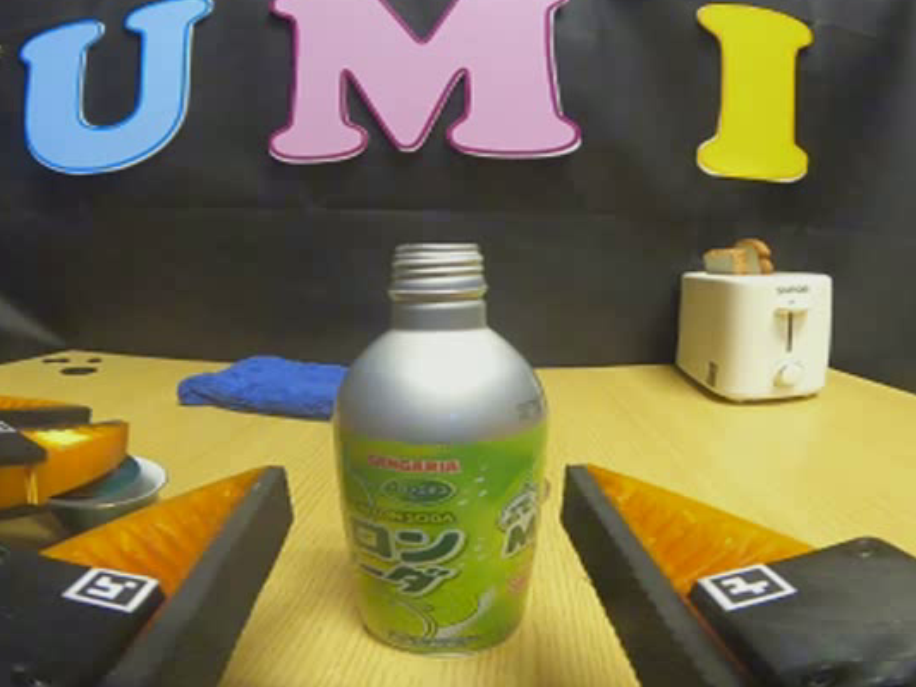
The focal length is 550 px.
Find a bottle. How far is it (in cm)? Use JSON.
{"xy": [442, 394], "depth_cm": 14.6}
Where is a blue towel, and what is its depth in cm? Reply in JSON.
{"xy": [265, 385], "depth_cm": 56.1}
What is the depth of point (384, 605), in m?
0.163
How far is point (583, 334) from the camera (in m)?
0.662
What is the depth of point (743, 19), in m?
0.543
